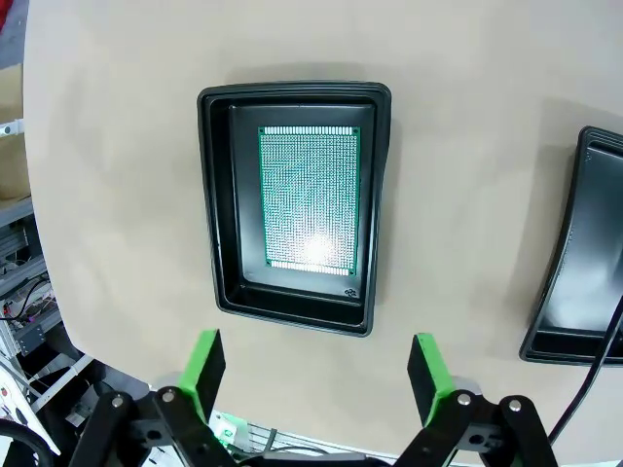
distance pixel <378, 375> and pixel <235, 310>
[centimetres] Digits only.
15.1
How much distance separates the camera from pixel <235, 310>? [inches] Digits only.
11.8
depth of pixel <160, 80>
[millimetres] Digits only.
269
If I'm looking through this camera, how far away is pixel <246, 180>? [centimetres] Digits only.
28.1
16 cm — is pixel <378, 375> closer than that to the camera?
no
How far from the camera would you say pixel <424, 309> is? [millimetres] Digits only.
282
